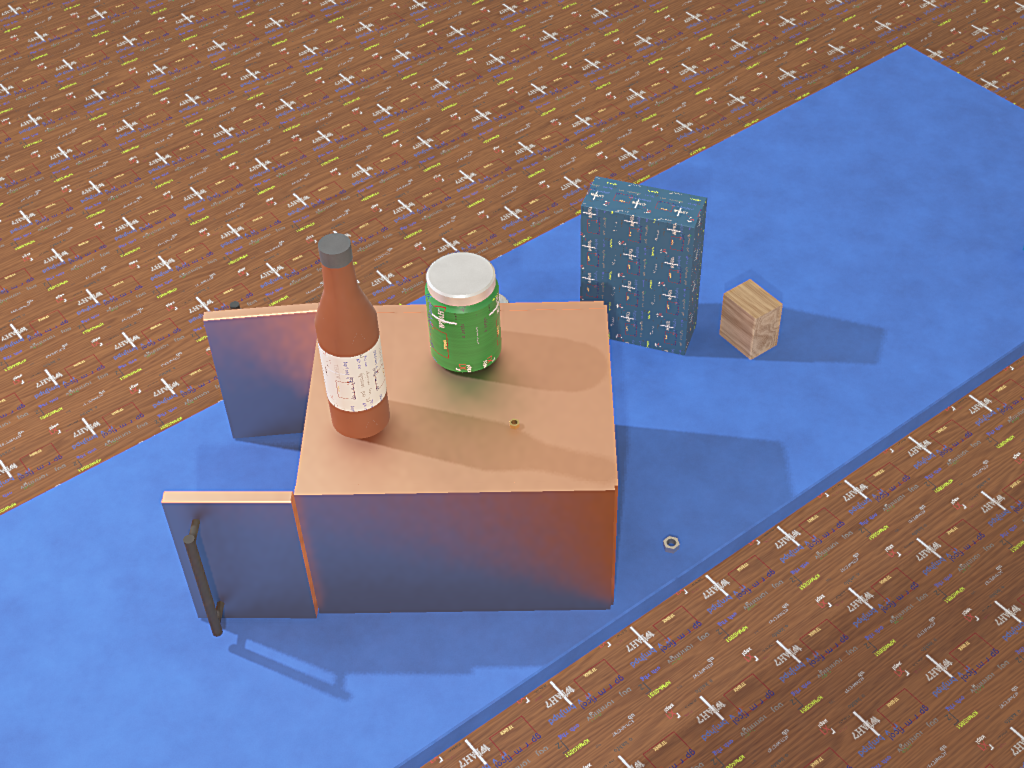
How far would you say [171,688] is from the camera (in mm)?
1469

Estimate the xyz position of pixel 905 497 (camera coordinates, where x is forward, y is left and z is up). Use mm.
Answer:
(2623, -726, -209)

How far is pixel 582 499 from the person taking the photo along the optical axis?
54.72 inches

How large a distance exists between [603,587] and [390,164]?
205.9cm

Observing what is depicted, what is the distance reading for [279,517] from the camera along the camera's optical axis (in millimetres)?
1399

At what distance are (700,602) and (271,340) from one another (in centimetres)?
114.3

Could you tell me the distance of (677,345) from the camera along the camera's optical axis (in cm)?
177.8

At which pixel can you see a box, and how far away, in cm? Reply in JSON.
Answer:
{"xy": [643, 261], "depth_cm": 170.1}

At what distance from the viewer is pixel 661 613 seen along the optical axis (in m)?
2.459

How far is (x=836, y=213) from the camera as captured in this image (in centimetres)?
197.4

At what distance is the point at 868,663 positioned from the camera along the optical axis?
237.7cm

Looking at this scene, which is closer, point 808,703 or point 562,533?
point 562,533

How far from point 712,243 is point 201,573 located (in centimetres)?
87.1

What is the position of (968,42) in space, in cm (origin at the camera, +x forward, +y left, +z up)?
(366.9, -117.8, 88.2)

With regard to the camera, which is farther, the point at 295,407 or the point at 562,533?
the point at 295,407

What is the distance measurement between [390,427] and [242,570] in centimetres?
21.4

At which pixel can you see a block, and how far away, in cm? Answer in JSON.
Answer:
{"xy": [750, 319], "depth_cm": 173.9}

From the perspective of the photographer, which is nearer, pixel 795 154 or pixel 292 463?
pixel 292 463

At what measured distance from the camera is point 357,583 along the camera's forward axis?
4.887 feet
